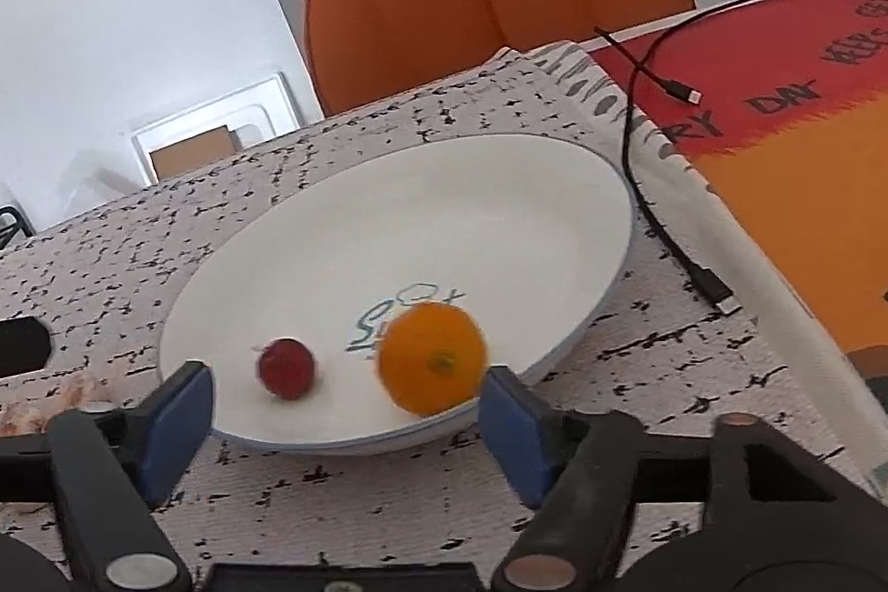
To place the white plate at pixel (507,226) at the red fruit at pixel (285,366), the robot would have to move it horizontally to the left in the image.
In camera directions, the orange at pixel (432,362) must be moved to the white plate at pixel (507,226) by 46 millimetres right, 45 millimetres up and 82 millimetres forward.
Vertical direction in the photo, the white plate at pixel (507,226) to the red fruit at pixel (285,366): down.
